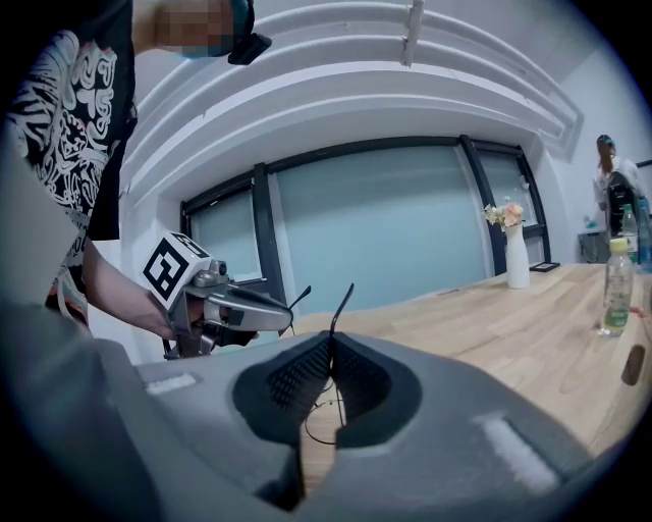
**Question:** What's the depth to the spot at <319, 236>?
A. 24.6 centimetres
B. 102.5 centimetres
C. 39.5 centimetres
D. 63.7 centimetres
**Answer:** B.

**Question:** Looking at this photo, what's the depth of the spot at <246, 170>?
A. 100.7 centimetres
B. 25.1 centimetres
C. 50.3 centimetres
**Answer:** A.

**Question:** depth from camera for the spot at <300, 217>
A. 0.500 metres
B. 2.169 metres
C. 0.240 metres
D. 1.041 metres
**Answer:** D.

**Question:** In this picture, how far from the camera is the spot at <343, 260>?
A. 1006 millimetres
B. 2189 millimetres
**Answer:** A.

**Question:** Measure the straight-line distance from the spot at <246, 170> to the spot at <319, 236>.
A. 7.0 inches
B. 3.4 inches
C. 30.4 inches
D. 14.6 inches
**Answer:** C.

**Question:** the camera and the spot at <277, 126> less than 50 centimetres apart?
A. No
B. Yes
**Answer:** A.

